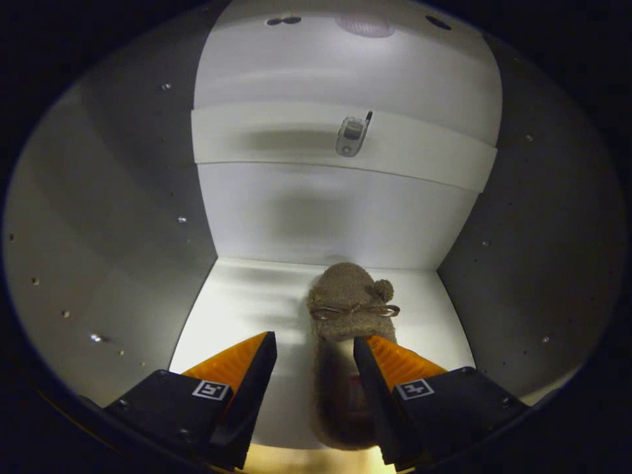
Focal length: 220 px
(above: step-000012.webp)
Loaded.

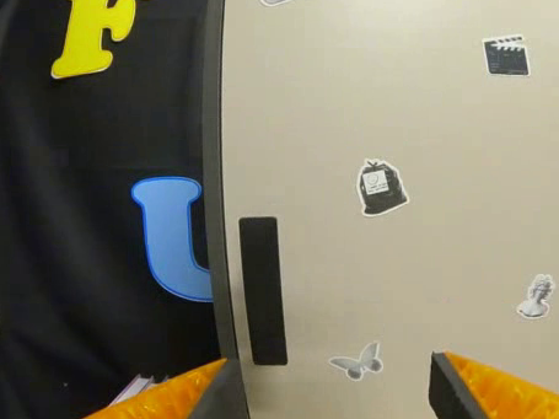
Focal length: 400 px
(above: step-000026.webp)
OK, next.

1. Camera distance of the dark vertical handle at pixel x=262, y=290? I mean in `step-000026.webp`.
0.368 m.
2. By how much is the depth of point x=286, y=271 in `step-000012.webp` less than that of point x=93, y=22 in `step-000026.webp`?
0.509 m.
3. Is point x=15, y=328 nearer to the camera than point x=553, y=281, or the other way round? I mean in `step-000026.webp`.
Point x=553, y=281.
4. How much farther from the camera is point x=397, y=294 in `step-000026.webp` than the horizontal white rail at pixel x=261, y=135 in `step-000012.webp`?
0.171 m.
